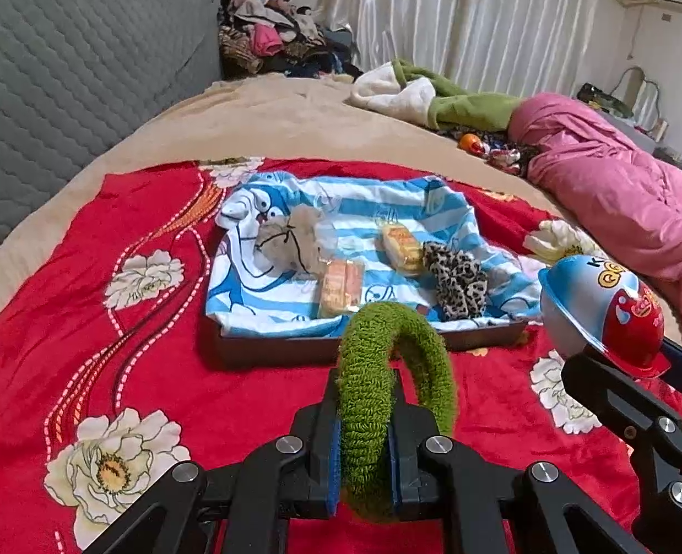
- closest between the point at 270,477 and the point at 288,43: The point at 270,477.
- depth at the point at 556,58: 2013 mm.
- nearer the camera, the point at 125,155 or the point at 639,226: The point at 639,226.
- range the point at 556,58 to the point at 270,477: 3279 mm.
- the point at 344,463 depth from viewpoint: 86 mm.
- line length the point at 288,43 to the point at 545,240: 1683 mm.
